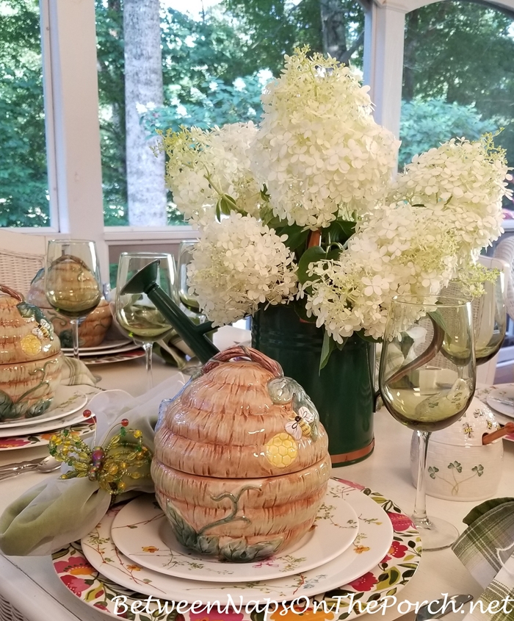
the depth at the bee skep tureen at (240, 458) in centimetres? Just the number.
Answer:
76.5
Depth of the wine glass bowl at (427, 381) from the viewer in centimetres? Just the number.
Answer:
87.9
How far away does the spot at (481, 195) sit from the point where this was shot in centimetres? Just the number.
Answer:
97.2
